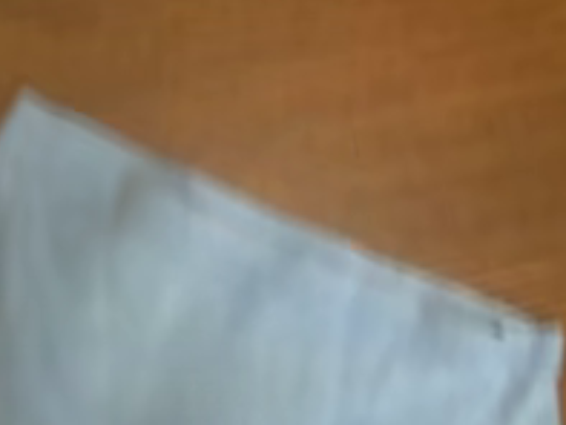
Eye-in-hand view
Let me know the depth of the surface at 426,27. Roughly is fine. About 12 inches.
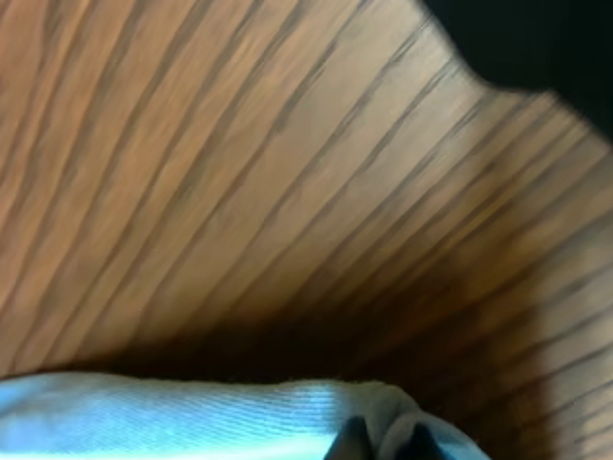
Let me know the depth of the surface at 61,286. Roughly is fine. About 8 inches.
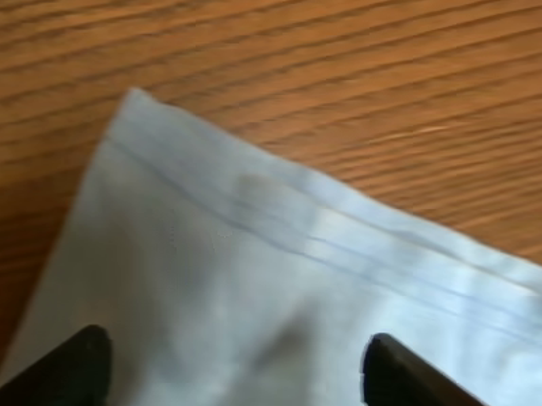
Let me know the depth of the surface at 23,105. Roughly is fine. About 4 inches.
